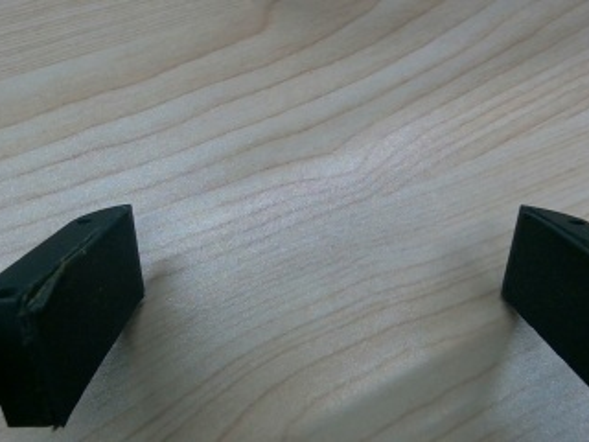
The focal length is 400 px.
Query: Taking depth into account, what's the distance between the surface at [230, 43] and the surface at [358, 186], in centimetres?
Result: About 8.1 cm
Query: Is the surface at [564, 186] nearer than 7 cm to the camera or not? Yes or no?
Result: No
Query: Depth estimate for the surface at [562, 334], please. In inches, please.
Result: About 3.2 in
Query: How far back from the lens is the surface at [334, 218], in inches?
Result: About 5.4 in
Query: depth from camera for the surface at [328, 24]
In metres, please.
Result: About 0.169 m
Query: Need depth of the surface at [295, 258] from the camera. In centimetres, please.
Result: About 13.1 cm
